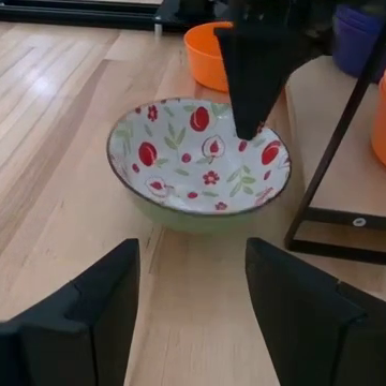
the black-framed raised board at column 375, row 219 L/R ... right
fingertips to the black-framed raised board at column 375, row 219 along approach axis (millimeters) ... 106
